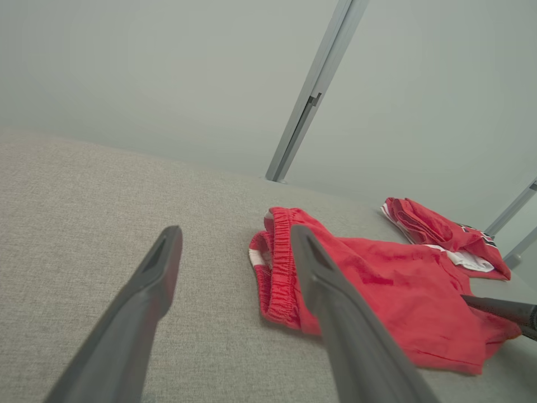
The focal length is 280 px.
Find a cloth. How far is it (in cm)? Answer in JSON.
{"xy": [428, 228], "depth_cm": 43.2}
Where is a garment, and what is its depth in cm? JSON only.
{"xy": [408, 280], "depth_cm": 30.4}
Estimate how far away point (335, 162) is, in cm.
84.7
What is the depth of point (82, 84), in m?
0.608
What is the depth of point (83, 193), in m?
0.295
